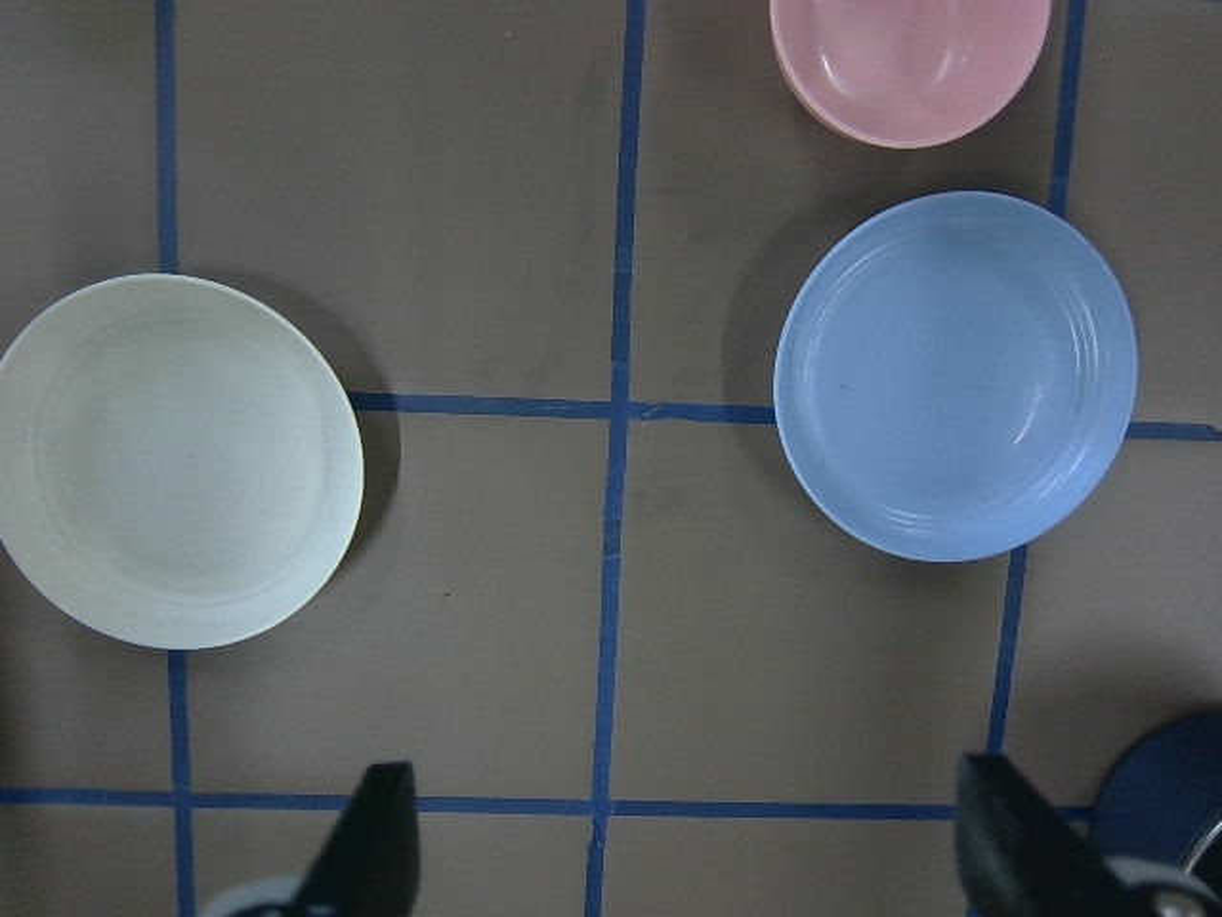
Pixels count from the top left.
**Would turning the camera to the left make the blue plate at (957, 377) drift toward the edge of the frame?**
Yes

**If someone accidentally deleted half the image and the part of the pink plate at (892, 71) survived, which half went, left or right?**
Left

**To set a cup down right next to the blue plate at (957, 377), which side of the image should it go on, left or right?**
Right

